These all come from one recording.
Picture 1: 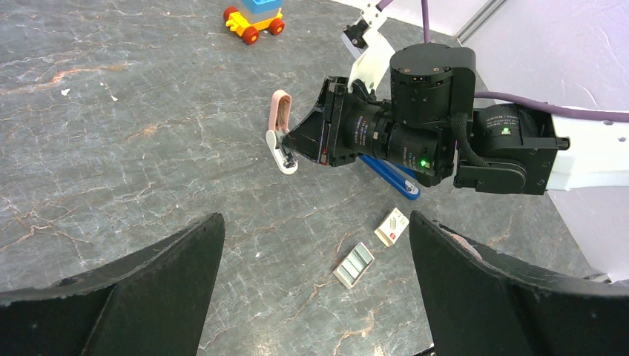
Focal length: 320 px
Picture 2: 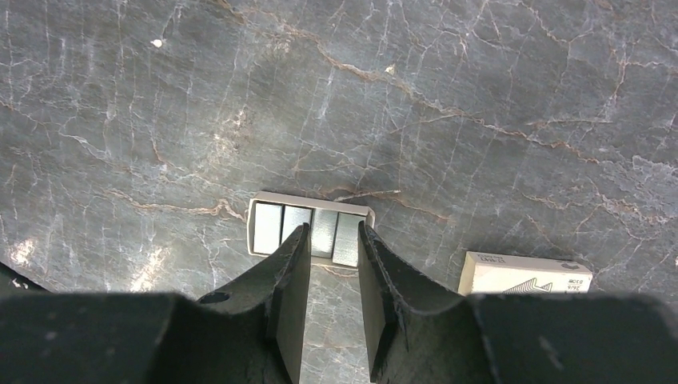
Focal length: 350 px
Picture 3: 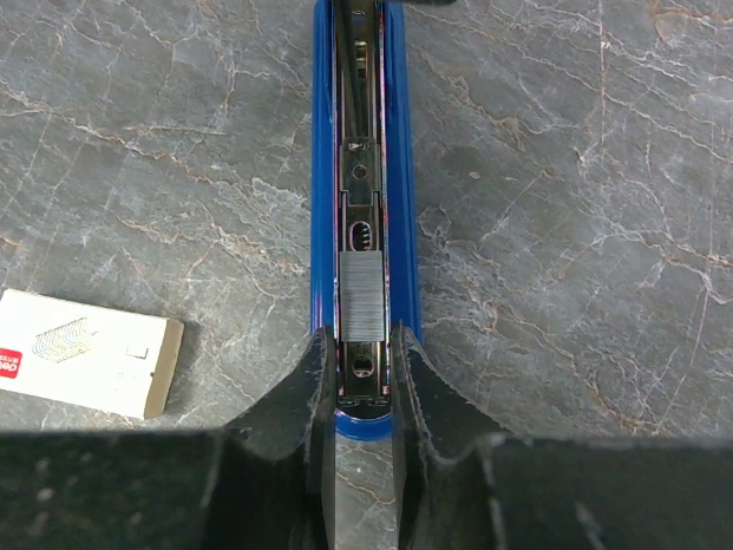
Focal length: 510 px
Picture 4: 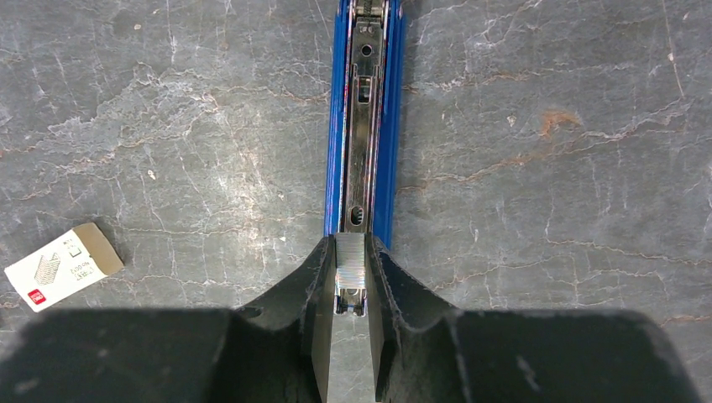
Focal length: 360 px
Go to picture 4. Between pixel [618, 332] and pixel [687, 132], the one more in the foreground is pixel [618, 332].
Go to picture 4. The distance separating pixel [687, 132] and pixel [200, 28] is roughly 239 millimeters.
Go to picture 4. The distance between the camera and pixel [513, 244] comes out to 193 millimeters.
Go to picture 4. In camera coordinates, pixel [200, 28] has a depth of 175 millimeters.
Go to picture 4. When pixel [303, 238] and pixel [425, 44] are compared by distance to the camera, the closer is pixel [425, 44].
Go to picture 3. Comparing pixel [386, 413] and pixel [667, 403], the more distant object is pixel [667, 403].
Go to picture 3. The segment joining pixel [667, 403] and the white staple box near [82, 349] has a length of 187 millimeters.
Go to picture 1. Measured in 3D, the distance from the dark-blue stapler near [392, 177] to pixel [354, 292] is 201 millimeters.
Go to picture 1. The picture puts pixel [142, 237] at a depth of 330 millimeters.
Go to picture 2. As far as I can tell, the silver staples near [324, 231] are 164 millimeters from the camera.
